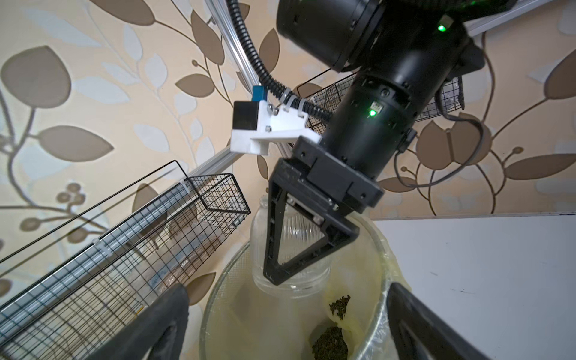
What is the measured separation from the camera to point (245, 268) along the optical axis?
363mm

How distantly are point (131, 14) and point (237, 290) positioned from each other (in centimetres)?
57.2

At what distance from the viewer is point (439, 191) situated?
58.7cm

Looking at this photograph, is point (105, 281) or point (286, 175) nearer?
point (286, 175)

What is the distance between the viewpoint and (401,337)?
8.4 centimetres

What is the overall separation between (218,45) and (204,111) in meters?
0.219

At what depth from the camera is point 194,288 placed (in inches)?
18.04

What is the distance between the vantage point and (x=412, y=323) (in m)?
0.077

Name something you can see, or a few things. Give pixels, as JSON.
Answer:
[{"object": "jar", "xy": [308, 281]}]

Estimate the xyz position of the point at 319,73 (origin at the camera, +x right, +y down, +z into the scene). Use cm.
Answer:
(8.9, -28.0, 56.6)

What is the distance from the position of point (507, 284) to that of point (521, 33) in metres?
0.434

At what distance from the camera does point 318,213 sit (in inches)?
5.39

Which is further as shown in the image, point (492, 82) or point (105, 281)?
point (492, 82)

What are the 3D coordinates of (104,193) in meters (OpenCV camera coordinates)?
(-0.336, 0.024, 0.370)

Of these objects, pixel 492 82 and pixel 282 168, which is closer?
pixel 282 168

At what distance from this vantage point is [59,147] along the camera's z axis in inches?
13.32

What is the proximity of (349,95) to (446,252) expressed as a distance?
50.8cm

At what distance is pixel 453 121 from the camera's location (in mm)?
487
